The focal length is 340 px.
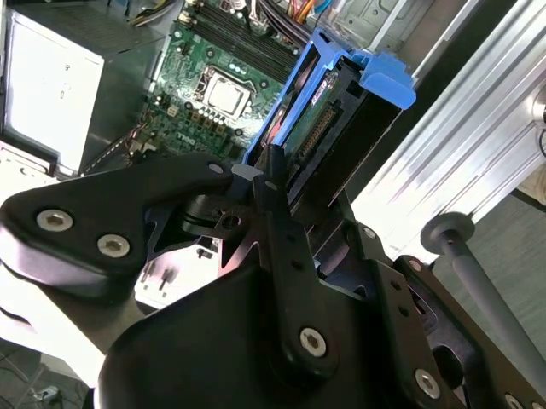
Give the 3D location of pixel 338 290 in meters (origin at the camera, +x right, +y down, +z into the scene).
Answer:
(0.018, 0.024, 0.093)

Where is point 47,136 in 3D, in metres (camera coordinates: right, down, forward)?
(-0.226, -0.066, 0.335)

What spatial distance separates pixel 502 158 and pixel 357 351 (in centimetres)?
50.8

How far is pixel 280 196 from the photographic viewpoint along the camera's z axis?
0.114m

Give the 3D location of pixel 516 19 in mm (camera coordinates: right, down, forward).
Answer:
(280, -210, 383)

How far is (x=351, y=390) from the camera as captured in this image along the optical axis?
0.221ft

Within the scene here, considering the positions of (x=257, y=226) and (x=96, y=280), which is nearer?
(x=96, y=280)

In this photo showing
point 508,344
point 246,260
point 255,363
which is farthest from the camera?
point 508,344

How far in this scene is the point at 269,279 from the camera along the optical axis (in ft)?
0.257

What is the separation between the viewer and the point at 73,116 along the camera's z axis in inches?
12.63

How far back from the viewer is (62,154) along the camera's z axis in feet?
1.134

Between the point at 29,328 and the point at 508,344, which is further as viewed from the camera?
the point at 508,344

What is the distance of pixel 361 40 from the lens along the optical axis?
1.314ft

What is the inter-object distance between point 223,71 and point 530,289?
1.960 m

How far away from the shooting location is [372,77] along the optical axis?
11.1 centimetres

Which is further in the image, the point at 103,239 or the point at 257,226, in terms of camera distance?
the point at 257,226

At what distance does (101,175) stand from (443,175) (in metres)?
0.504

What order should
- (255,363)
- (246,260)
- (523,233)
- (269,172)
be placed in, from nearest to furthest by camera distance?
(255,363), (246,260), (269,172), (523,233)

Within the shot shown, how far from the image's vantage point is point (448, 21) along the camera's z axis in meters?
0.313

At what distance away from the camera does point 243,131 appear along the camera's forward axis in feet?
1.521

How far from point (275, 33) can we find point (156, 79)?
0.559 ft
